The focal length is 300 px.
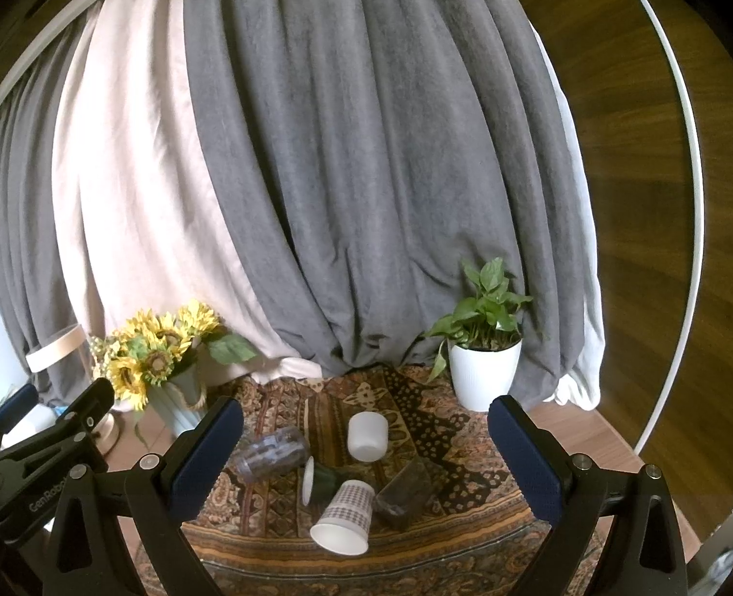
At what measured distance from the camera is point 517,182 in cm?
40.2

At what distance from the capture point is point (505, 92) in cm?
34.4

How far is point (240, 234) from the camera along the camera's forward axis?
52.5 cm

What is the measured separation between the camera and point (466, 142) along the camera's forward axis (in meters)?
0.414

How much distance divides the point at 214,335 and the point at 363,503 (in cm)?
42.7

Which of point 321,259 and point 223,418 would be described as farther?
point 321,259

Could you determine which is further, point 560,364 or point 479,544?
point 560,364

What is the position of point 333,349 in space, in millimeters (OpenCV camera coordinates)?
(-69, 107, 610)

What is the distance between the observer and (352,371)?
0.670 metres

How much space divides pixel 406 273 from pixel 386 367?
251mm

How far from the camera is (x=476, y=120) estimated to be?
1.311 feet

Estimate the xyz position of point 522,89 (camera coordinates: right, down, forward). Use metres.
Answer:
(0.252, -0.341, 0.346)

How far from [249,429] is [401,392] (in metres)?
0.333

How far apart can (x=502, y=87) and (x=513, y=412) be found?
0.477m

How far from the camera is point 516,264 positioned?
0.473 m

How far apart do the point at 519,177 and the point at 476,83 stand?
0.186 metres

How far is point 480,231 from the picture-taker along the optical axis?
18.61 inches

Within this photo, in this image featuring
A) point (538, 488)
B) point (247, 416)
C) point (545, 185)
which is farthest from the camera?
point (247, 416)

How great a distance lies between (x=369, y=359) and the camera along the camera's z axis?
25.59 inches

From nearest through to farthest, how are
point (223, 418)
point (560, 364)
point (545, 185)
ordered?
1. point (223, 418)
2. point (545, 185)
3. point (560, 364)

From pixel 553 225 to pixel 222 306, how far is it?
62.5cm

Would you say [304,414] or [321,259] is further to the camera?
[304,414]

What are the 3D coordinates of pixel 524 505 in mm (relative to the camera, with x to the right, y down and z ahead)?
(225, 288, 301)
